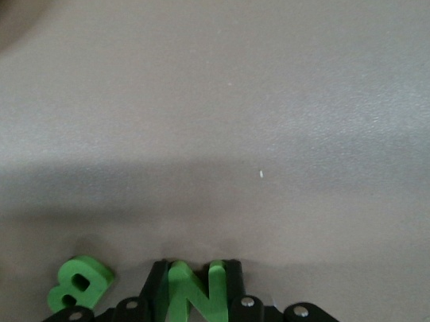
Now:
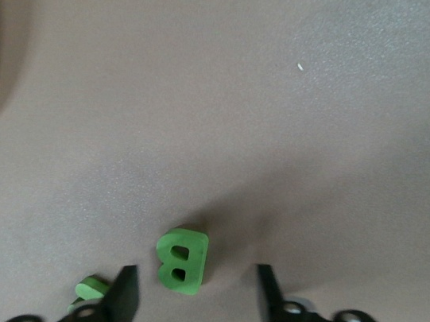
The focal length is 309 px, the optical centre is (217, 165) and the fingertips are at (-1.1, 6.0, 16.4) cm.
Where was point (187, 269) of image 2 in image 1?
[80, 300]
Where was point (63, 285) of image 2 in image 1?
out of view
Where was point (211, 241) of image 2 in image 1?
[114, 285]
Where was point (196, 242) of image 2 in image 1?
[100, 279]
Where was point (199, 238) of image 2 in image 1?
[105, 278]
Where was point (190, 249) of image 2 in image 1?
[91, 283]
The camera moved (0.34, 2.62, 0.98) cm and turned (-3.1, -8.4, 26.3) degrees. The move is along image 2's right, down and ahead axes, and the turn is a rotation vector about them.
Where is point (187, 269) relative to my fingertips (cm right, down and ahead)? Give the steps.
Same point in image 1: (80, 300)
Lens distortion: small
With the camera's turn undone = (80, 300) rotated by (3.1, 8.4, -26.3) degrees = (197, 310)
Shift in y = 310 - 269 = 41 px
Pixels from centre = 310 - 165 = 145 px
Depth = (focal length × move down - pixels from centre × move ahead) / shift = (309 × 2.62 - 145 × 0.98) / 41 = (809.58 - 142.1) / 41 = 667.48 / 41 = 16.3 cm
Right of the camera = (x - centre x) × depth / focal length = (187 - 217) × 16.3 / 309 = -1.6 cm
Down from the camera = (y - centre y) × depth / focal length = (269 - 165) × 16.3 / 309 = 5.5 cm
From the fingertips = (right, down, depth) - fingertips = (-1.6, 5.5, 16.3) - (-1.1, 6.0, 16.4) = (-0.5, -0.5, -0.1) cm
Between the fingers? yes
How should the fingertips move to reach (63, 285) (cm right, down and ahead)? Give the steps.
Same point in image 1: out of view, so can't triangulate
Depth ≈ 17.7 cm
Right of the camera = (x - centre x) × depth / focal length = (63 - 217) × 17.7 / 309 = -8.8 cm
Down from the camera = (y - centre y) × depth / focal length = (285 - 165) × 17.7 / 309 = 6.9 cm
From the fingertips = (right, down, depth) - fingertips = (-8.8, 6.9, 17.7) - (-1.1, 6.0, 16.4) = (-7.7, 0.9, 1.3) cm
Between the fingers? no
